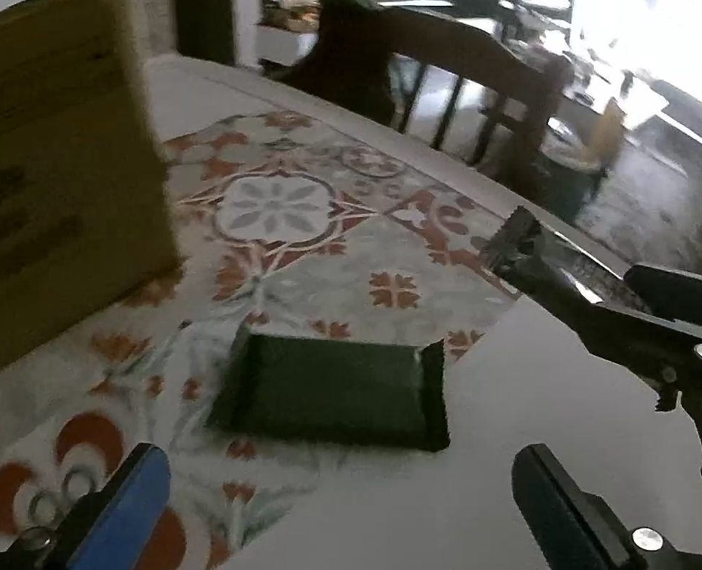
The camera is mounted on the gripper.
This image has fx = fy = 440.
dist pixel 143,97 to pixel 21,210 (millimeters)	67
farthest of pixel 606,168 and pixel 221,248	pixel 606,168
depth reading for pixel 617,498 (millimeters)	147
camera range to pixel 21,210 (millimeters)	138
